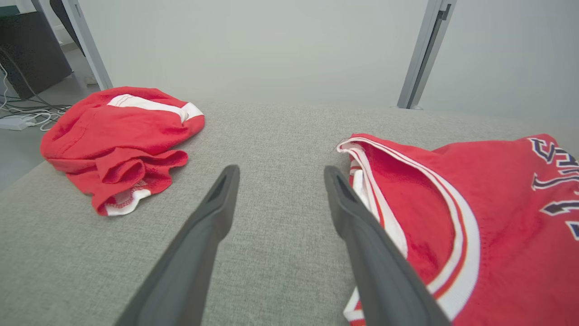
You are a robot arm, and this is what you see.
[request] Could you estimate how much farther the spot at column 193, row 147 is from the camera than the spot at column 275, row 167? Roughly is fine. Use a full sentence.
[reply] Seen from the camera, the spot at column 193, row 147 lies further off than the spot at column 275, row 167 by about 0.04 meters.
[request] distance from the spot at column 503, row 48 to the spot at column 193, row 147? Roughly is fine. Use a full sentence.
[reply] A string stretched from the spot at column 503, row 48 to the spot at column 193, row 147 would measure 0.75 meters.
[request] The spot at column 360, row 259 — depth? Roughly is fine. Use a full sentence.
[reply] The camera is separated from the spot at column 360, row 259 by 0.07 meters.
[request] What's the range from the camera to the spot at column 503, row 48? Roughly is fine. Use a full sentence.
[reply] The scene depth at the spot at column 503, row 48 is 0.53 meters.
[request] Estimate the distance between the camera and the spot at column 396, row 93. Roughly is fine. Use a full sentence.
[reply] The scene depth at the spot at column 396, row 93 is 0.63 meters.
